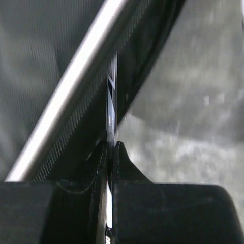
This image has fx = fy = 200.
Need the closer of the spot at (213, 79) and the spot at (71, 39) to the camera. the spot at (213, 79)
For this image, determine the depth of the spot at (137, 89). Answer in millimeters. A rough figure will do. approximately 163 mm
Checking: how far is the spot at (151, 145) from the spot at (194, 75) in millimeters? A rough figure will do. approximately 72 mm
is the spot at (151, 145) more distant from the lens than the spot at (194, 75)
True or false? true
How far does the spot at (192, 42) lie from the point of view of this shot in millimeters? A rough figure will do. approximately 142 mm
